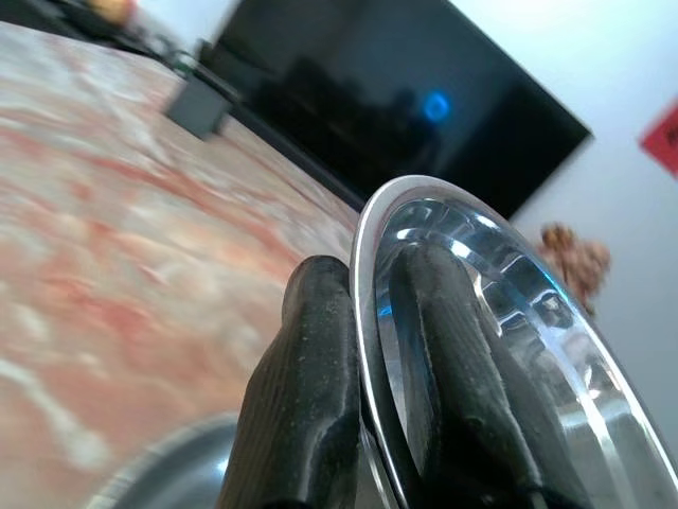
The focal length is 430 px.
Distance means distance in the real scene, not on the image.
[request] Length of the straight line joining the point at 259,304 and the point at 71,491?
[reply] around 19.7 cm
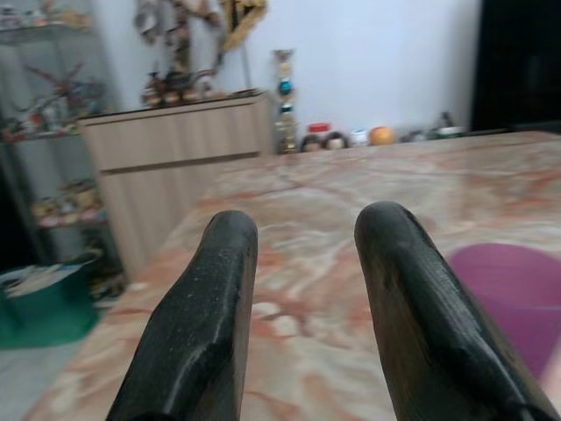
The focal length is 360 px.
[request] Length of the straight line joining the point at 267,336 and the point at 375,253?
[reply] around 24.6 cm
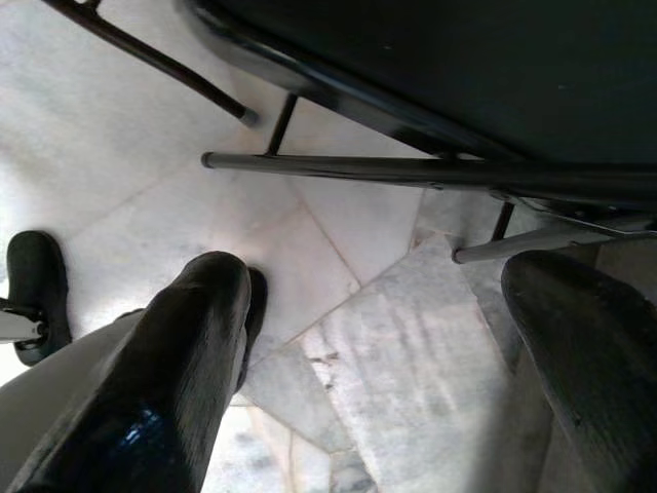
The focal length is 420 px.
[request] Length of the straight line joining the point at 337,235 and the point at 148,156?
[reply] around 30.6 cm
